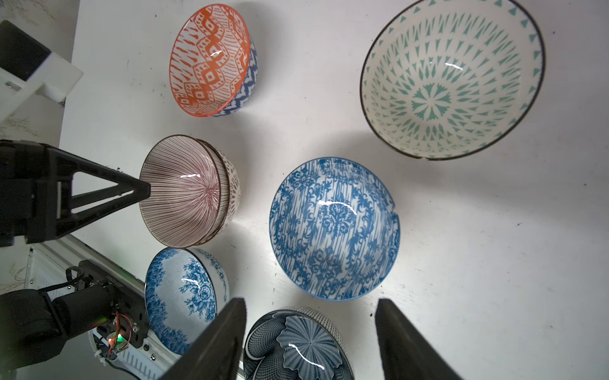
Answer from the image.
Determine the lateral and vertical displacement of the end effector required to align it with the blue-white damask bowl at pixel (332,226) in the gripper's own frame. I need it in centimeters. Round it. 3 to the right / 5 down
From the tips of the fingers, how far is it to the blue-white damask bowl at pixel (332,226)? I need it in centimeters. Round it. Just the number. 14
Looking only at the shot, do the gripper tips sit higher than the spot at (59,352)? yes
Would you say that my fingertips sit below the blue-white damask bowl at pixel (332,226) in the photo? yes
